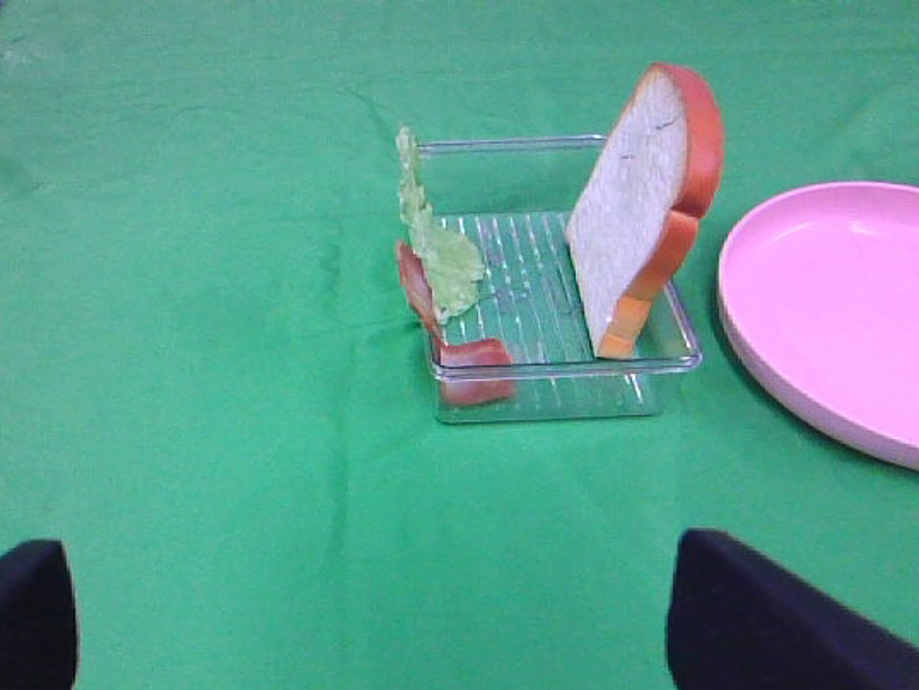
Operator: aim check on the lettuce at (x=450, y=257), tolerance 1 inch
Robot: Nope.
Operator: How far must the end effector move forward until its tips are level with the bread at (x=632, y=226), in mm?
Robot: 331 millimetres.
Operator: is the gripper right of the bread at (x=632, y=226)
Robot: Nope.
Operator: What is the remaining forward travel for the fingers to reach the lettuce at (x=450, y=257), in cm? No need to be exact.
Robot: 41 centimetres.
